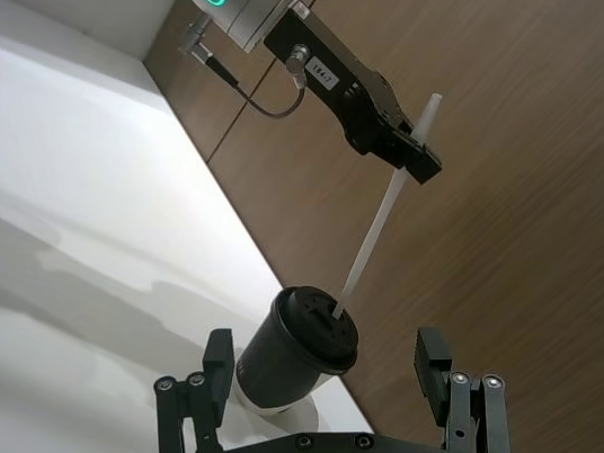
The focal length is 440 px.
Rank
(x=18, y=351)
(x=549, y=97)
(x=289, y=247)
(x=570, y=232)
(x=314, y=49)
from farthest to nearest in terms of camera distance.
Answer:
(x=289, y=247)
(x=549, y=97)
(x=570, y=232)
(x=18, y=351)
(x=314, y=49)

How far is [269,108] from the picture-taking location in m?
0.669

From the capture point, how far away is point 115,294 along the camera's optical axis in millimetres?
402

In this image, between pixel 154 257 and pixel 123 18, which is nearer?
pixel 154 257

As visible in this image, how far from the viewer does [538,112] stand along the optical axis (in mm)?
424

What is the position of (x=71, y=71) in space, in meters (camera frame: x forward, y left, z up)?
(0.694, 0.361, 0.243)

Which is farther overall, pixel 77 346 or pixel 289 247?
pixel 289 247

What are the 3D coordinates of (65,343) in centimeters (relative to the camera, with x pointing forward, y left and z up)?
(33.3, 18.1, -9.0)

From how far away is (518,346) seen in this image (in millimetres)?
403

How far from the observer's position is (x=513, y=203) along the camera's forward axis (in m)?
0.425

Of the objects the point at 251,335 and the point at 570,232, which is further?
the point at 251,335

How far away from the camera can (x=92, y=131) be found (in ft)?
1.958

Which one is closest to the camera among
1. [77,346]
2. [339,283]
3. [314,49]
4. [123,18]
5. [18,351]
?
[314,49]

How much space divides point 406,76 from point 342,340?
32.5 centimetres

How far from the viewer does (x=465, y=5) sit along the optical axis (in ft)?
1.596

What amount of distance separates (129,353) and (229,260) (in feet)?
0.720

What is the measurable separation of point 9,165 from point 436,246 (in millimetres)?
449

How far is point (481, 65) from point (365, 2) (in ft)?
0.639

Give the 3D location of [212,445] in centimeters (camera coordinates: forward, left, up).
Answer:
(13.0, 2.7, -6.6)

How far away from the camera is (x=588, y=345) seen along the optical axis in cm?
36.8

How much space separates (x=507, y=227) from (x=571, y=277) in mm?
71

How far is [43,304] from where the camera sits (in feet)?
1.140

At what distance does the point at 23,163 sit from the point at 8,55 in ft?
0.828
